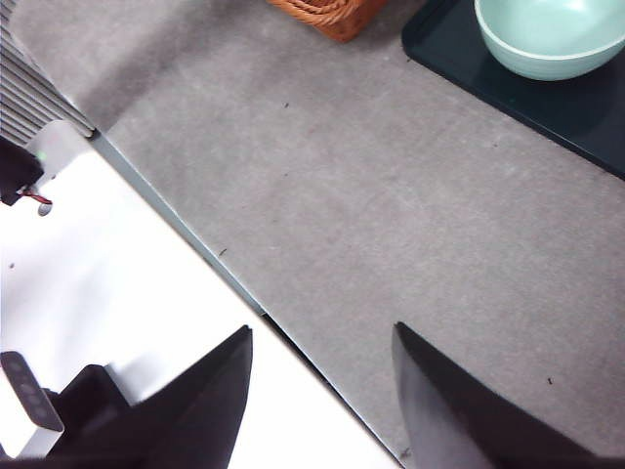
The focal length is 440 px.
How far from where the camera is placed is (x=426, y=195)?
35.7 cm

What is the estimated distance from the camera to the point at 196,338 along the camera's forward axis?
37.1 cm

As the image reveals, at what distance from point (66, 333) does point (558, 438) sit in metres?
0.440

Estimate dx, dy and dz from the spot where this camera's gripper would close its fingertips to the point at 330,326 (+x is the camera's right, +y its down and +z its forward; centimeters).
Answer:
(0.7, 4.3, 22.0)

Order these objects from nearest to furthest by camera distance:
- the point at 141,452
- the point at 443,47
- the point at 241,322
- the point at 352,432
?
the point at 141,452 < the point at 352,432 < the point at 241,322 < the point at 443,47

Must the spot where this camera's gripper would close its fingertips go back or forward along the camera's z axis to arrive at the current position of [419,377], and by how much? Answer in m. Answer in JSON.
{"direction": "back", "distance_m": 0.028}

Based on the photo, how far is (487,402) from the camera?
0.081 m

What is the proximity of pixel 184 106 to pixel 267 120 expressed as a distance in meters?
0.104

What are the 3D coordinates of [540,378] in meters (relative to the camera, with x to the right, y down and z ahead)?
(0.144, 0.095, 0.290)

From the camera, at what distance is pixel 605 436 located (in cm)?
26.9

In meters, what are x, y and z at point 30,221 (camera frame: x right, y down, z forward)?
(-0.311, -0.013, 0.475)

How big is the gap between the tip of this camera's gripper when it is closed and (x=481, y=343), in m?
0.221

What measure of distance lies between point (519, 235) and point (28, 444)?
0.344 meters

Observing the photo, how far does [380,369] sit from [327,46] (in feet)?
1.032

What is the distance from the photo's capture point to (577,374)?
0.285 m

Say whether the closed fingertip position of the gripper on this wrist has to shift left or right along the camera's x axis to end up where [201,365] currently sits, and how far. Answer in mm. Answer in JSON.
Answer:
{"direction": "left", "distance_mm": 27}

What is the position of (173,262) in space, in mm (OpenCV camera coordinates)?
(-135, 27, 405)

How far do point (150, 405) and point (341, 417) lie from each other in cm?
26.0

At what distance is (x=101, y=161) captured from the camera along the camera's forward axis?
0.478m

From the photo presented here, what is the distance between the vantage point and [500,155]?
351mm

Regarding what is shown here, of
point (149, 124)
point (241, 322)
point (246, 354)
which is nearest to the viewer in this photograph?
point (246, 354)

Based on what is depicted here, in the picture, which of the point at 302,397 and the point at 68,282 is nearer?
the point at 302,397

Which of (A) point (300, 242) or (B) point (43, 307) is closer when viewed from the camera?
(A) point (300, 242)

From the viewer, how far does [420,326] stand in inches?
12.73

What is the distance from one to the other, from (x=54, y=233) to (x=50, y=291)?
6.5 cm

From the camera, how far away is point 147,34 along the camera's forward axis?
1.746 ft

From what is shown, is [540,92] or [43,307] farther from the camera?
[43,307]
